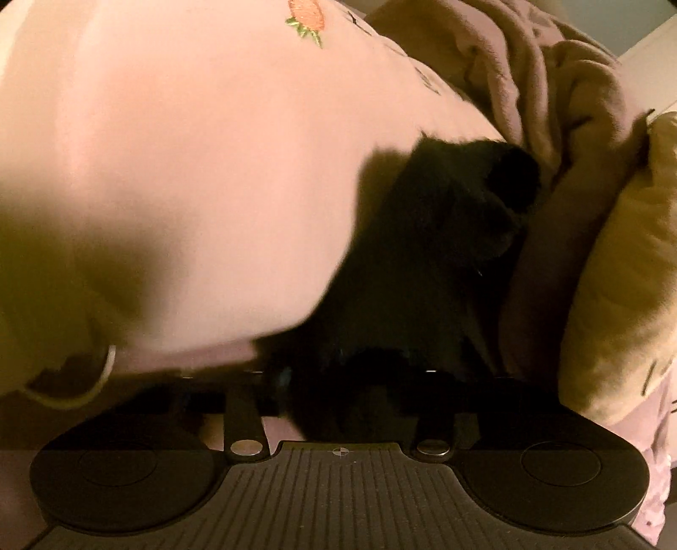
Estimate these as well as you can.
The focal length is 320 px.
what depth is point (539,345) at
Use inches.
7.6 in
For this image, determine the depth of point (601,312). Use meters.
0.141 m
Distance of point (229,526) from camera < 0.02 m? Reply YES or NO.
NO
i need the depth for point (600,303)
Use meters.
0.142 m
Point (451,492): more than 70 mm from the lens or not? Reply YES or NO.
NO
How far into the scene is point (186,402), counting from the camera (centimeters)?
7.7 cm
